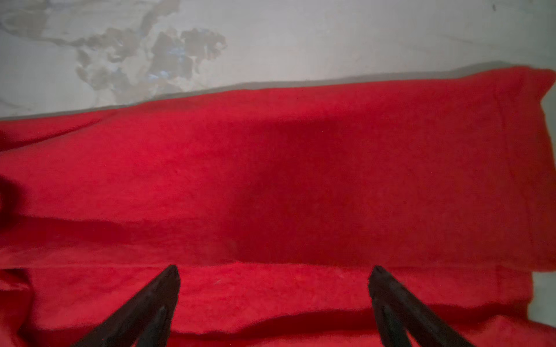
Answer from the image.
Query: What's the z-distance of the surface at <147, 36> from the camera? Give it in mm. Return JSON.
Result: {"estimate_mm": 160}
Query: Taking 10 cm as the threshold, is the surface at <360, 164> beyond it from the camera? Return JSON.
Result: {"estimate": true}
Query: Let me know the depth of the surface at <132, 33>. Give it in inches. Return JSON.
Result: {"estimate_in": 6.3}
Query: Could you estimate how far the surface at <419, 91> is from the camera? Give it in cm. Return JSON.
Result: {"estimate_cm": 12.7}
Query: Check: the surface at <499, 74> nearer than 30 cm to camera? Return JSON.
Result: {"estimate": true}
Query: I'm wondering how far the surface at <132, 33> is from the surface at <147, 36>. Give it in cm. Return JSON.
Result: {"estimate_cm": 1.4}
